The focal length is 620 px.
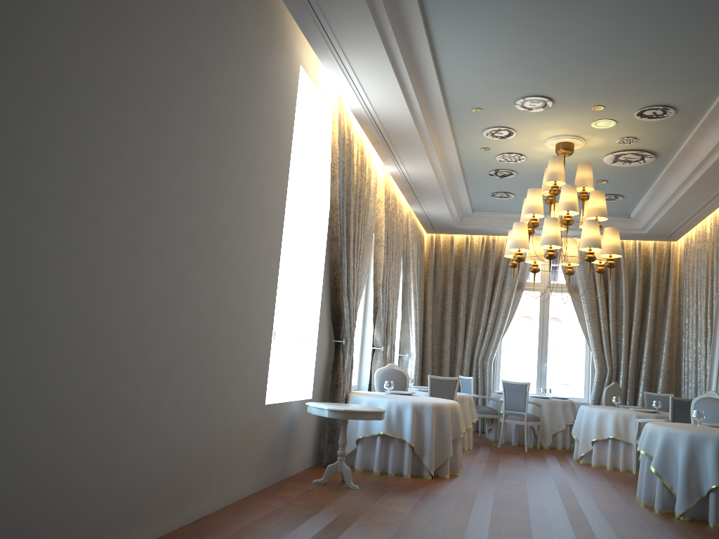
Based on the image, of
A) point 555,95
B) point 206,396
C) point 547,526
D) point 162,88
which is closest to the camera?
point 162,88

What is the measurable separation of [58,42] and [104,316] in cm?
140

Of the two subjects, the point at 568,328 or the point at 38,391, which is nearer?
the point at 38,391

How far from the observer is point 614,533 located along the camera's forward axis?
516 centimetres

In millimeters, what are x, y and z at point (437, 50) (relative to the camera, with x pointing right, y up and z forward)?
(774, 2162, 6156)

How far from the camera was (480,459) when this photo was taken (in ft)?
28.8

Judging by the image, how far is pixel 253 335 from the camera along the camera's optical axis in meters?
5.33

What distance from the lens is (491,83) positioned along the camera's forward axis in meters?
6.75

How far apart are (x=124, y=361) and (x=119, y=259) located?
0.59m

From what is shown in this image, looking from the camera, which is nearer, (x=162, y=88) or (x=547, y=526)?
(x=162, y=88)

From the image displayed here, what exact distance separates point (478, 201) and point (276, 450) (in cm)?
700

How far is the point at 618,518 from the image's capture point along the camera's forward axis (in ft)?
18.8

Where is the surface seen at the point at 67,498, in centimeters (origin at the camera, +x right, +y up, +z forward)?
(-148, -117, 317)

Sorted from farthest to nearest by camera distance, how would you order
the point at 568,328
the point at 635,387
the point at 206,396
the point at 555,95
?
the point at 568,328 → the point at 635,387 → the point at 555,95 → the point at 206,396

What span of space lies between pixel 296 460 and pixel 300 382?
0.88 metres

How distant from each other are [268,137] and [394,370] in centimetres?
452

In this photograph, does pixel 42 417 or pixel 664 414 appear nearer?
pixel 42 417

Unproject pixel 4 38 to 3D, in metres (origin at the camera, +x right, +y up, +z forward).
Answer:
(-1.51, 0.99, 2.65)

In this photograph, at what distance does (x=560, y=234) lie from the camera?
750cm

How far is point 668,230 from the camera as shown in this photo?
37.6 ft

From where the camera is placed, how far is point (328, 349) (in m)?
7.49

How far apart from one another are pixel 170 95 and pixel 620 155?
21.8 ft

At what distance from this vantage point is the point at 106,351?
3.41 meters
